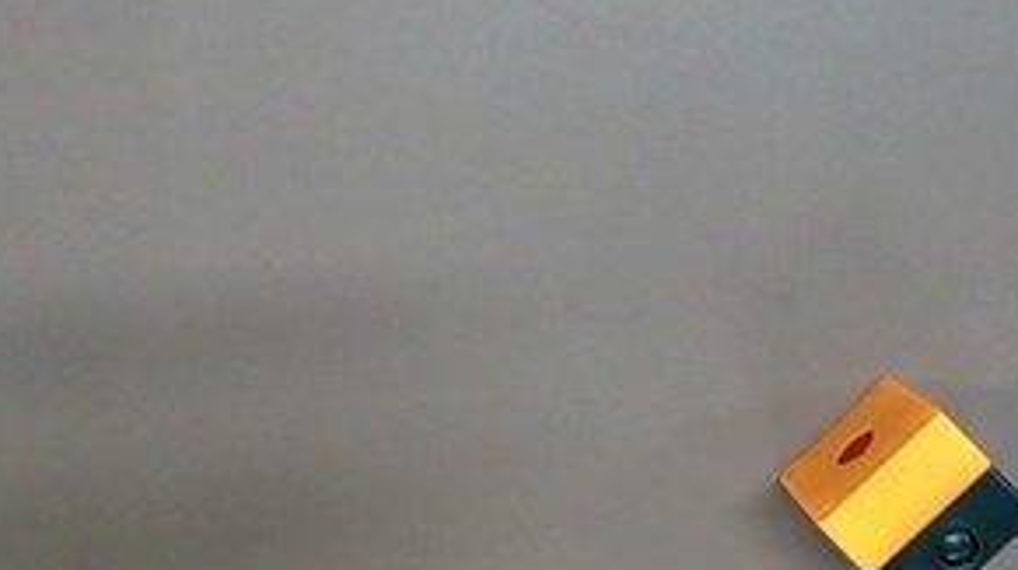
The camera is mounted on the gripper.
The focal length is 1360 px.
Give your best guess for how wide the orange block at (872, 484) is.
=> 7 centimeters.
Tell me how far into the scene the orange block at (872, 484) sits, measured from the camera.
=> 57 centimeters.
